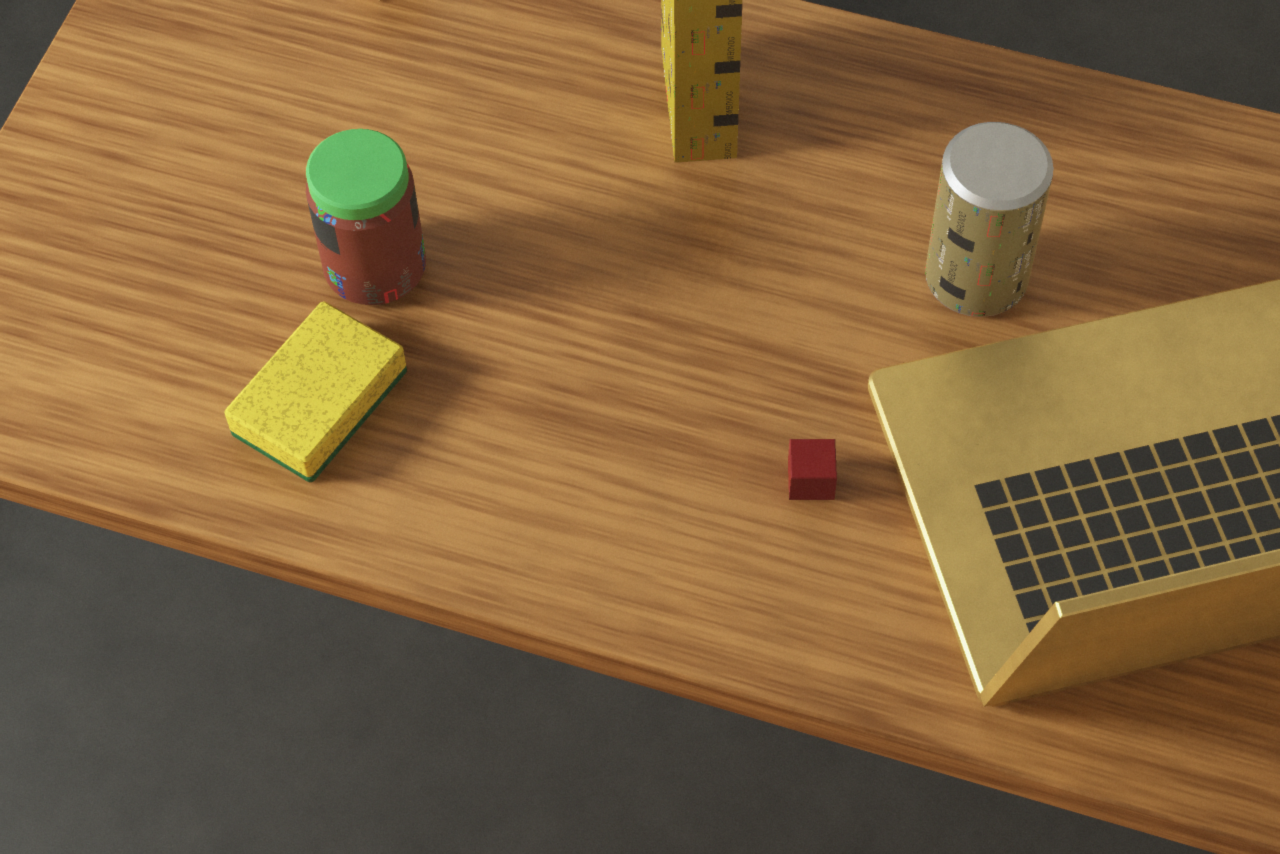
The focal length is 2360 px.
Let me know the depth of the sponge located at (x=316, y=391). 1.44 m
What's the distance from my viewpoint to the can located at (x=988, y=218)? 1.40 m
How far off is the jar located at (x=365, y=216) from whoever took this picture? 1.42 m
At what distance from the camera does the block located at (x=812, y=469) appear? 1.41 m
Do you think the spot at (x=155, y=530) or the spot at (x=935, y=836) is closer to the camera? the spot at (x=155, y=530)
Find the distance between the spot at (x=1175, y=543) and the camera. 1.40 m
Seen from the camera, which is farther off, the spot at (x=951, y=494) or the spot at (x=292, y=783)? the spot at (x=292, y=783)
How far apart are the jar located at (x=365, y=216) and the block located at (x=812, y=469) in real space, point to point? 0.31 m
